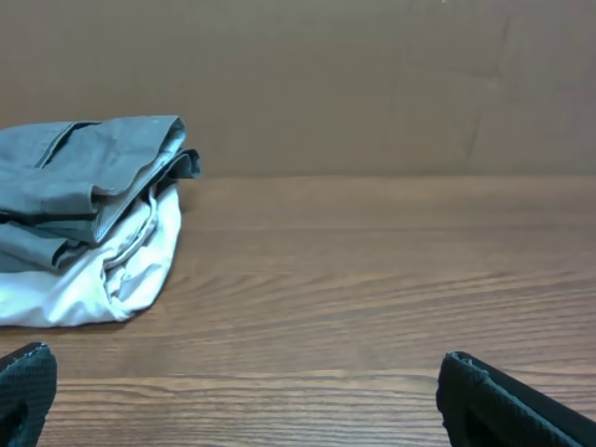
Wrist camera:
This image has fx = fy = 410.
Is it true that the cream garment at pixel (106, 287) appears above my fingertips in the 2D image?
yes

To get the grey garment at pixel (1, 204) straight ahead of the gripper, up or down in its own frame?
down

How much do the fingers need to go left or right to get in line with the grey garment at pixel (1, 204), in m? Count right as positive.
-0.185

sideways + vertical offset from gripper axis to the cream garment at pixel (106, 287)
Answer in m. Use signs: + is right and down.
(-0.121, 0.125)

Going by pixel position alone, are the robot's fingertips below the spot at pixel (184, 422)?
no

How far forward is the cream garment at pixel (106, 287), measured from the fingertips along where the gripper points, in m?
0.211

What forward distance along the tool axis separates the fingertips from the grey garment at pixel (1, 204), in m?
0.204

